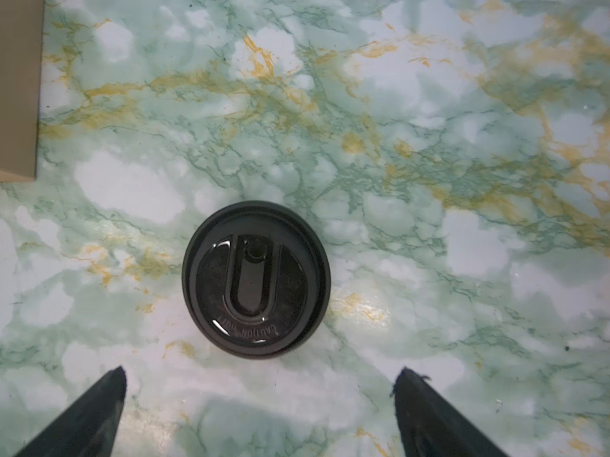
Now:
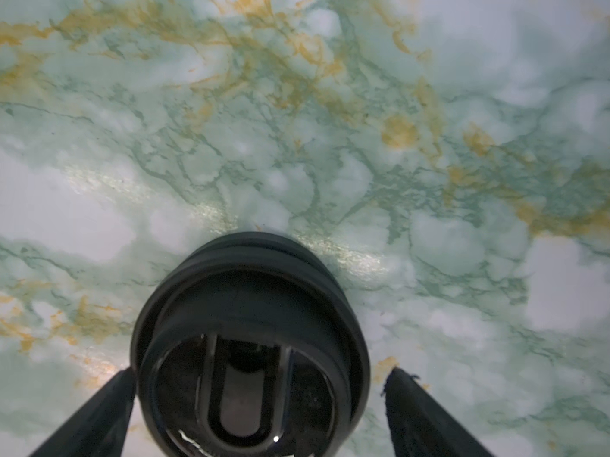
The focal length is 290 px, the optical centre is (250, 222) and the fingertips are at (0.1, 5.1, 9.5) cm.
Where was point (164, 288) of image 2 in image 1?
[203, 225]
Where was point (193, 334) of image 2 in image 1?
[224, 236]
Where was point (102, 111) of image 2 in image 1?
[170, 131]
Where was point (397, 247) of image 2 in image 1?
[355, 216]
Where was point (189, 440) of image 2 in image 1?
[216, 318]
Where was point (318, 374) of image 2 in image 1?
[296, 264]
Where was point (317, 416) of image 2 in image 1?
[295, 295]
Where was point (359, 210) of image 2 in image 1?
[329, 191]
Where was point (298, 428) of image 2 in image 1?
[284, 304]
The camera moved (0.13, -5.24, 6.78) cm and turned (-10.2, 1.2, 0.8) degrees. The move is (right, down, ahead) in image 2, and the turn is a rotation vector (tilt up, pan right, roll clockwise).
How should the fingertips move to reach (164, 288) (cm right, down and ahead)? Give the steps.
Match in image 1: (203, 225)
Lens distortion: small
With the camera's turn undone = (203, 225) rotated by (10.2, -1.2, -0.8) degrees = (196, 174)
Disparity in y = 174 - 288 = -114 px
Pixels from centre = 174 - 222 = -48 px
Depth = (focal length * move down - pixels from centre * move ahead) / disparity = (290 * (-5.24) - (-48) * 6.78) / (-114) = (-1519.6 - (-325.44)) / (-114) = -1194.16 / (-114) = 10.5 cm
Right of the camera: about -3.2 cm
Down from the camera: about 2.2 cm
From the fingertips = (right, down, depth) - fingertips = (-3.2, 2.2, 10.5) - (0.1, 5.1, 9.5) = (-3.3, -2.9, 1.0) cm
Between the fingers? no
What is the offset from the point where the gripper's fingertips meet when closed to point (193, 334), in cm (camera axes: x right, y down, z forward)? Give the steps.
Match in image 1: (224, 236)
Lens distortion: small
With the camera's turn undone = (224, 236) rotated by (10.2, -1.2, -0.8) degrees = (217, 185)
Disparity in y = 185 - 334 = -149 px
Pixels from centre = 185 - 222 = -37 px
Depth = (focal length * move down - pixels from centre * move ahead) / disparity = (290 * (-5.24) - (-37) * 6.78) / (-149) = (-1519.6 - (-250.86)) / (-149) = -1268.74 / (-149) = 8.5 cm
Right of the camera: about -1.7 cm
Down from the camera: about 3.1 cm
From the fingertips = (right, down, depth) - fingertips = (-1.7, 3.1, 8.5) - (0.1, 5.1, 9.5) = (-1.8, -2.0, -1.0) cm
Between the fingers? no
